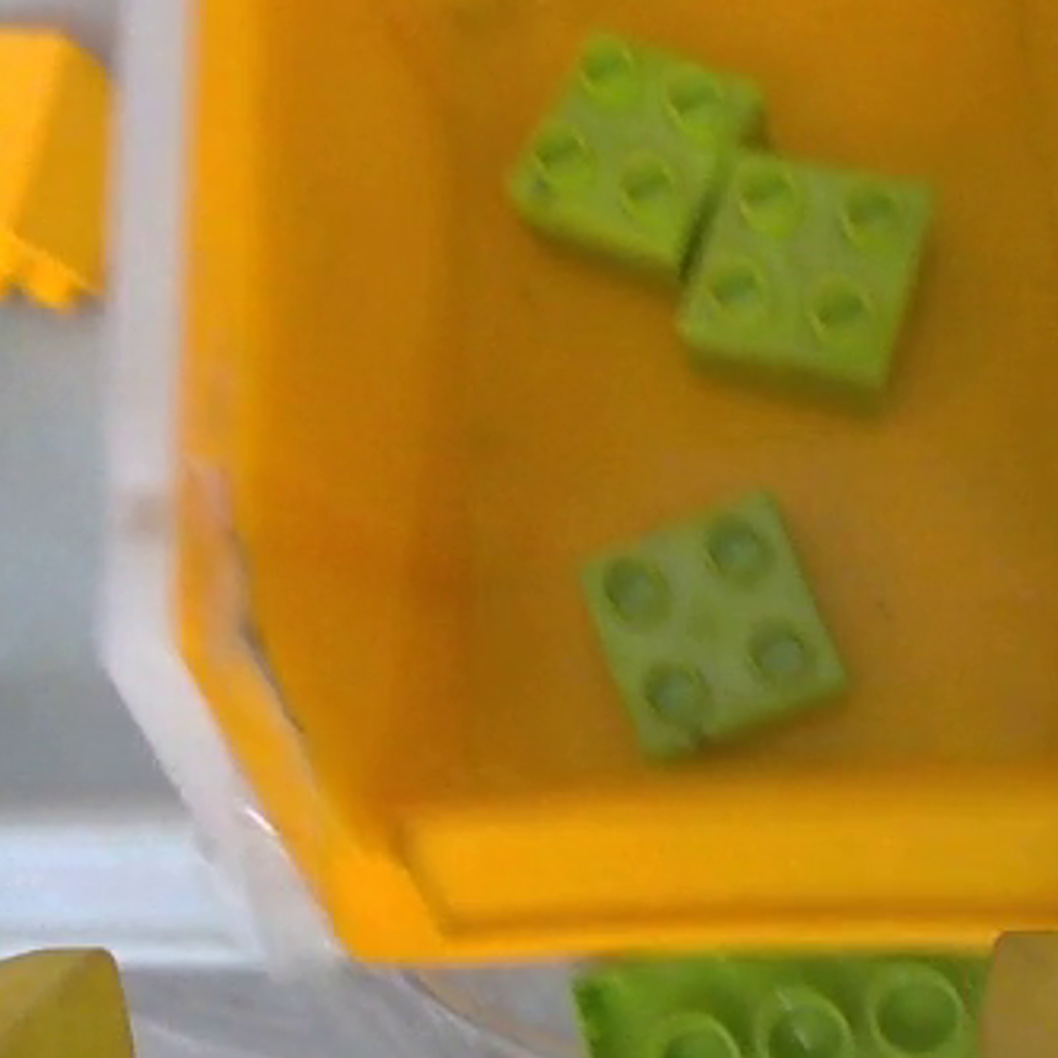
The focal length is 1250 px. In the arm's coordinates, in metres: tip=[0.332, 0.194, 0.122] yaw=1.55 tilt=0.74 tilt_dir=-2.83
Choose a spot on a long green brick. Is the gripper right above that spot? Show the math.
Long green brick: at (792, 1056)
Where the gripper would land: (710, 934)
Offset right in the image ~ 0.006 m
Offset up in the image ~ -0.019 m
Image right, in the arm's axes = (cos(yaw), sin(yaw)) = (cos(1.55), sin(1.55)) = (0.021, 1.000)
Image up, in the arm's axes = (-sin(yaw), cos(yaw)) = (-1.000, 0.021)
Move = offset right * image right + offset up * image up = 0.006 * (0.021, 1.000) + (-0.019) * (-1.000, 0.021) = (0.019, 0.006) m
Goal = tip + move = (0.332, 0.194) + (0.019, 0.006) = (0.351, 0.200) m
Distance to move = sqrt(0.019**2 + 0.006**2) = 0.01992 m
Lined up (within 0.02 m)? 0.01992 < 0.02, so yes
